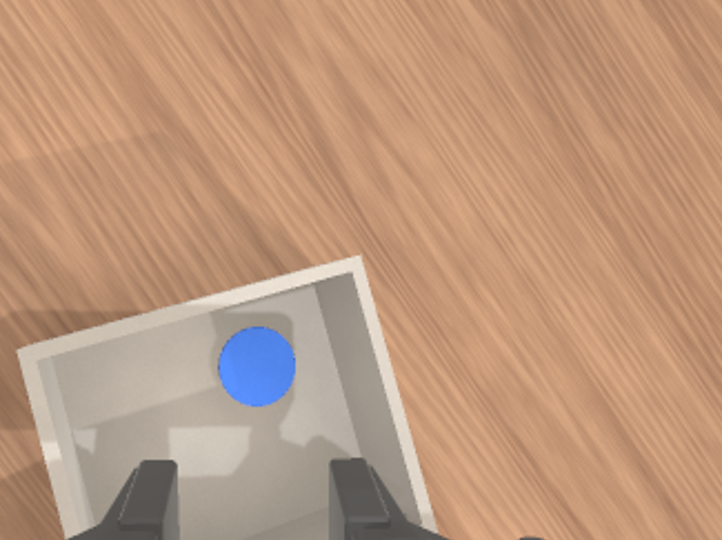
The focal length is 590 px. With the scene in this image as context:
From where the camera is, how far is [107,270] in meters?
0.18

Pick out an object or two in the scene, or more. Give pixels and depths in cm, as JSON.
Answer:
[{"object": "tray", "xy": [223, 438], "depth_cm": 18.5}, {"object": "coin", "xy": [256, 365], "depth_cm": 18.9}]

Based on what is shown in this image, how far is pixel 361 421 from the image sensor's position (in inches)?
7.68

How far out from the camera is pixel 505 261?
236mm

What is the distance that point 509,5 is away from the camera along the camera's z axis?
0.811 feet

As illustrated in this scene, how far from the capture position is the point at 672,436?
260mm

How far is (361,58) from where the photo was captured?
0.22 m

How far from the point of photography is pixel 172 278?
0.606ft
